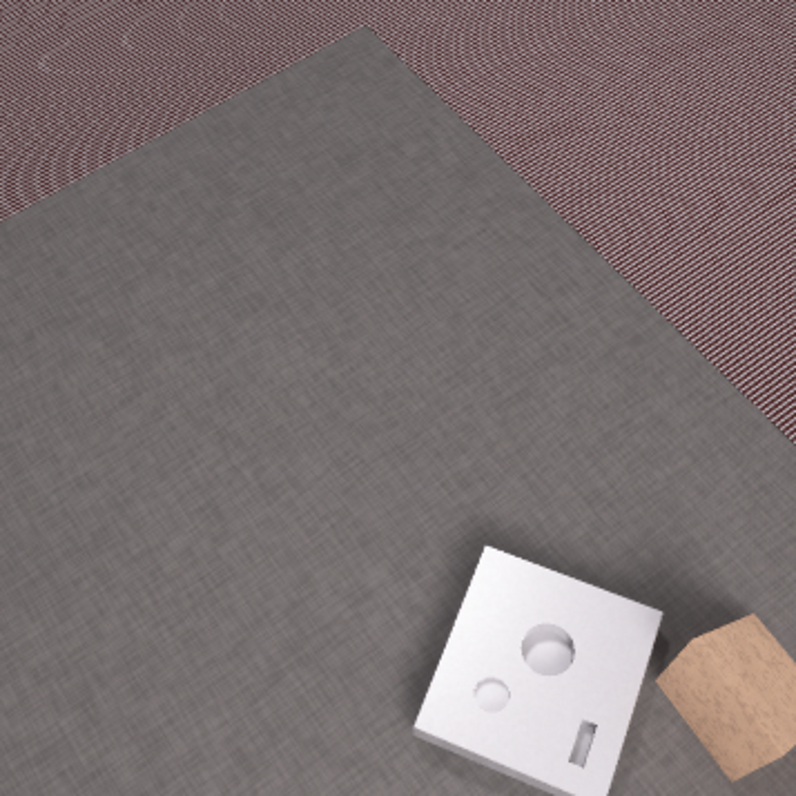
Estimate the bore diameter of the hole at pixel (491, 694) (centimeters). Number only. 2
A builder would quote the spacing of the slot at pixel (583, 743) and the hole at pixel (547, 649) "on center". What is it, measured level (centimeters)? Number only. 5
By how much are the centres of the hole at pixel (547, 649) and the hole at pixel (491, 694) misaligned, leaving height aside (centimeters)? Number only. 4
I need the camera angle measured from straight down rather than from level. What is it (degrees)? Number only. 29
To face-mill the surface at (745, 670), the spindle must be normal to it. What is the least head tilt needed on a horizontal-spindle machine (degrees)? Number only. 39
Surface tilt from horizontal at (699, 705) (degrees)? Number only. 90
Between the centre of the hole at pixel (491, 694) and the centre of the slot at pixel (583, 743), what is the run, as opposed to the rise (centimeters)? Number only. 5
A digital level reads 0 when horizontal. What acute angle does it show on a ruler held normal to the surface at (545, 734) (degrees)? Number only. 90
